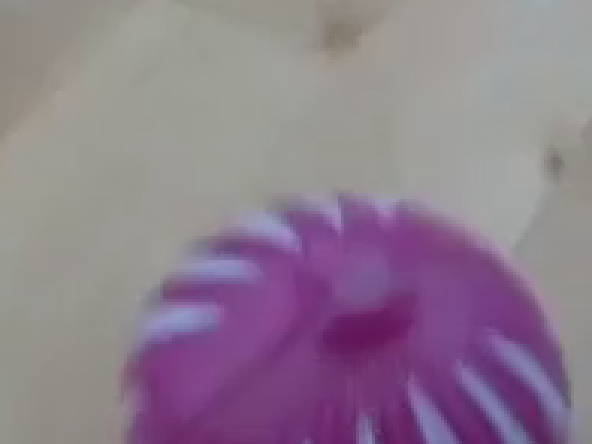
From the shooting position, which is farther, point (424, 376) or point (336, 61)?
point (336, 61)

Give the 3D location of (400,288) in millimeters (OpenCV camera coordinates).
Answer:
(11, 8, 111)

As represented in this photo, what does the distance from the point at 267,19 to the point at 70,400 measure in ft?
0.309

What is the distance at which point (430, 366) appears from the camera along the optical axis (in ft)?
0.347

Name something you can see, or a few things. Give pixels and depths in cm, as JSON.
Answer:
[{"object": "magenta ball", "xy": [348, 409], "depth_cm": 10.4}]

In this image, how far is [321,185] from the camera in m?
0.175

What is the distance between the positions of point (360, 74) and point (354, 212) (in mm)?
77

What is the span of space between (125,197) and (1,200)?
2.2cm

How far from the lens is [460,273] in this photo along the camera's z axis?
4.48 inches

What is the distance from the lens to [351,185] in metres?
0.175

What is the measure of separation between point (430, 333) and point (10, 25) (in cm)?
13.3

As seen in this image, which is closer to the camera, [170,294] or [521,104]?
[170,294]

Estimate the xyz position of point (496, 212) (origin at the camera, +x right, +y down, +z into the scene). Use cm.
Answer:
(3.4, -0.1, 17.1)

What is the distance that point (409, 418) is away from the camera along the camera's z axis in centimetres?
10.4

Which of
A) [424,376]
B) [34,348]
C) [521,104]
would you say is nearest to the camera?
[424,376]

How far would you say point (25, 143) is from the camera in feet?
0.596

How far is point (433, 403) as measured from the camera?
0.343ft

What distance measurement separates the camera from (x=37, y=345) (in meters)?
0.153
